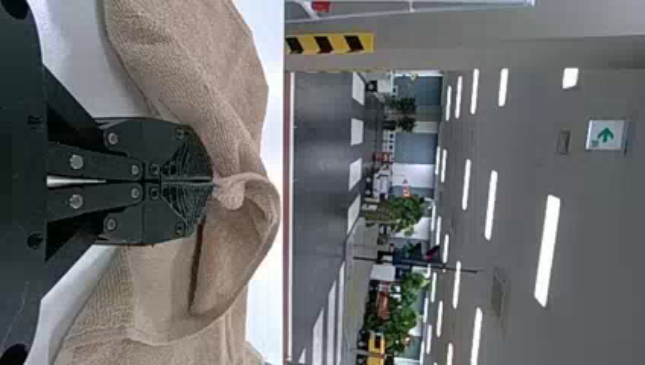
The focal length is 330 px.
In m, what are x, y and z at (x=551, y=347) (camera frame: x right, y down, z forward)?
(2.412, 1.757, 3.439)

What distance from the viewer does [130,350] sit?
0.26m

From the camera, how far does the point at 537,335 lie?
3769 mm

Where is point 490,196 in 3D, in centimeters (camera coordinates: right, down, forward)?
(303.6, 28.6, 593.4)

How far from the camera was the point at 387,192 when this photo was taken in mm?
9643

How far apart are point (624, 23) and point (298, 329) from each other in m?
3.73

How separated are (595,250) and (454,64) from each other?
2.08 m

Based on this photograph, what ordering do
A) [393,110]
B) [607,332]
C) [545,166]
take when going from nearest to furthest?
[607,332]
[545,166]
[393,110]

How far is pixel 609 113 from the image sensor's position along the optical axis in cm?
275.3

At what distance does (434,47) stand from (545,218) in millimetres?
2976

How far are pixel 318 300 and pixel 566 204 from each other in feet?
10.50

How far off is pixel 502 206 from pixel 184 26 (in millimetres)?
5962

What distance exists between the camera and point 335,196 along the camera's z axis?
5374 millimetres

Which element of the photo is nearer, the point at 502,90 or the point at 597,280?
the point at 597,280

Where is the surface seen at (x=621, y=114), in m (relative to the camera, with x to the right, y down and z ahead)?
(2.375, -0.528, 2.595)

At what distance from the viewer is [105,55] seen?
24.2cm

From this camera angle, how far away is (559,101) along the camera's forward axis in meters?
3.66

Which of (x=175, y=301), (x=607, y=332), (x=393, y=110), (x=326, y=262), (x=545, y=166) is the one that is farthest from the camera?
(x=393, y=110)

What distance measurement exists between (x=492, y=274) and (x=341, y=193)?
2.98m

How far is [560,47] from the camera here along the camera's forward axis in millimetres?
1860

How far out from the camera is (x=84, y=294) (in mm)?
234

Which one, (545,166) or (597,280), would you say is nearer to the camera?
(597,280)

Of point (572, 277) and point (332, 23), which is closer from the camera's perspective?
point (332, 23)
